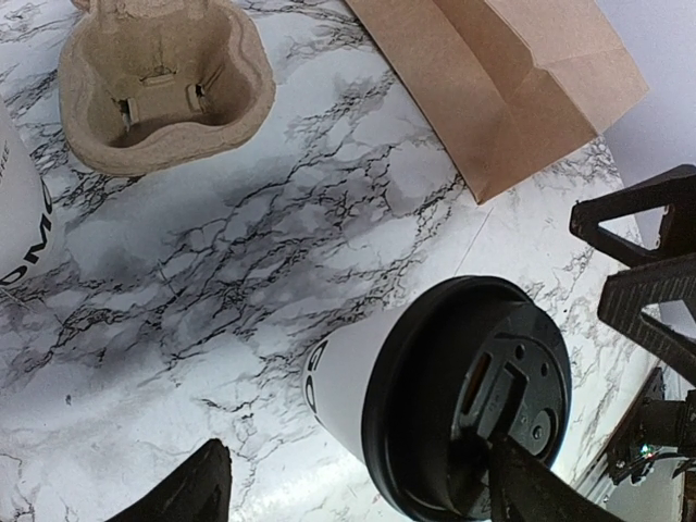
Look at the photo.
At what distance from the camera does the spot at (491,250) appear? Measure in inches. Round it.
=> I'd say 11 in.
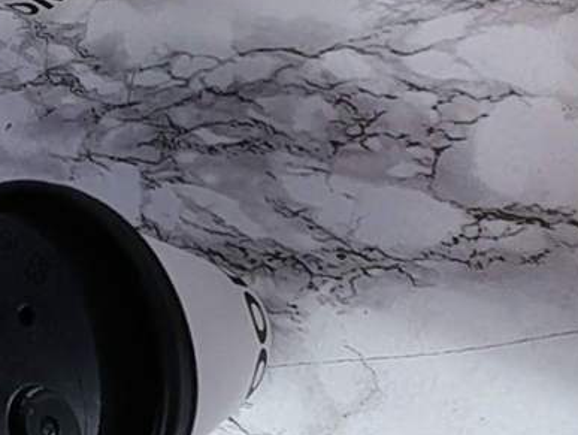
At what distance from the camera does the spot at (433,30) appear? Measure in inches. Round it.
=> I'd say 8 in.
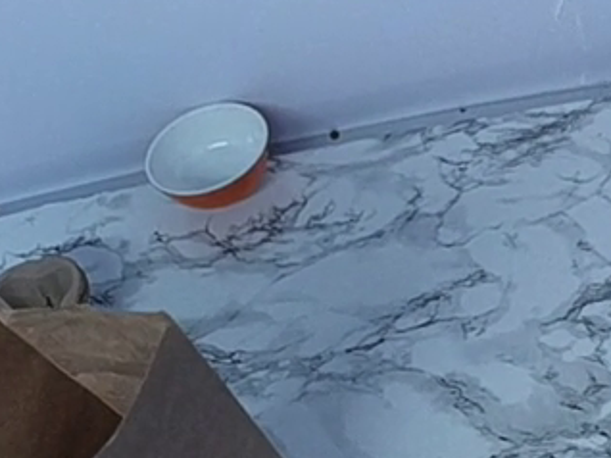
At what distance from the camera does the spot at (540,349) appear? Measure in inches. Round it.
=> I'd say 18 in.
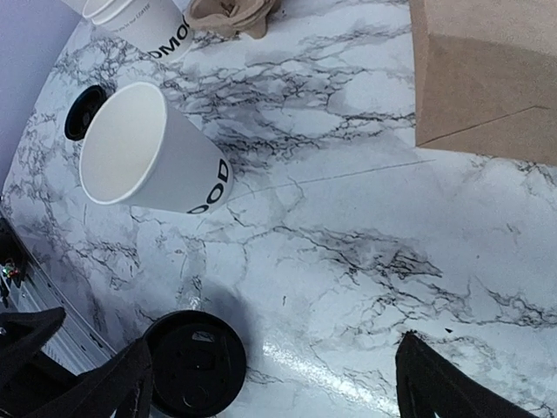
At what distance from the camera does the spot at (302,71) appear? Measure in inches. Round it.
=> I'd say 10 in.
